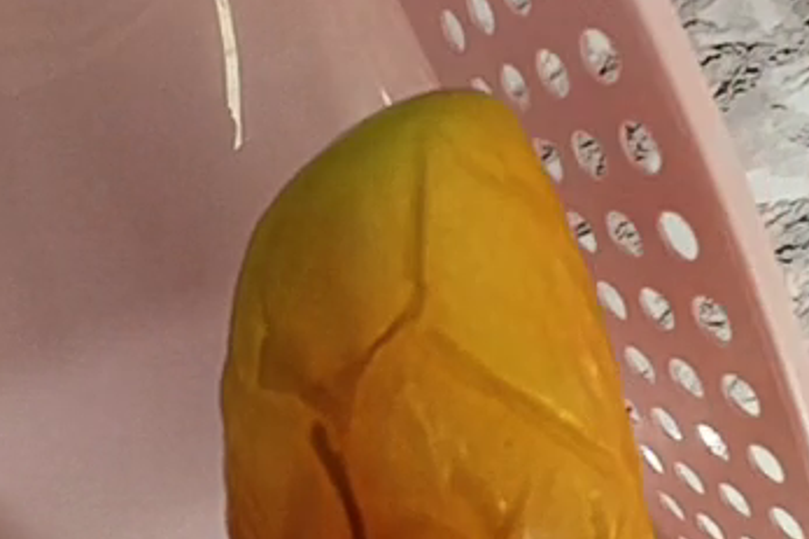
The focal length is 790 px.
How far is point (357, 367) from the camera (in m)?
0.068
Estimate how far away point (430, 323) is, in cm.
6.8
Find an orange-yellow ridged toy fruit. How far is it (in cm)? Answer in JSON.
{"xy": [444, 530], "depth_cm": 6.6}
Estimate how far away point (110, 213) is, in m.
0.153
